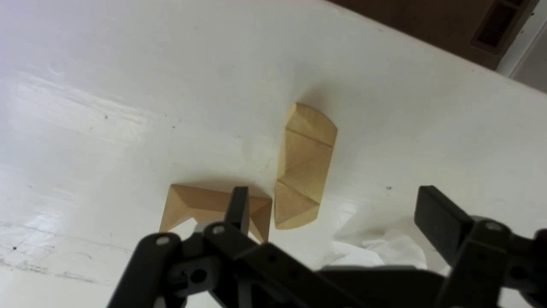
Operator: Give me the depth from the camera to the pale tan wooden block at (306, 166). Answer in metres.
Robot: I'd estimate 0.163 m.
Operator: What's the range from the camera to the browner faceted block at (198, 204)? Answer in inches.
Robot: That's 7.0 in.
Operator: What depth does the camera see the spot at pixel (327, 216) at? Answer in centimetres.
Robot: Somewhere near 20.6 cm.
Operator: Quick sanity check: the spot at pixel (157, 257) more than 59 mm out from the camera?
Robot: Yes.
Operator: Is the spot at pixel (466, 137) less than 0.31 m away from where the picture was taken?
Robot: Yes.
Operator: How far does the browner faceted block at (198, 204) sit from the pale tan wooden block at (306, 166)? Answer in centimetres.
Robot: ~6.5 cm
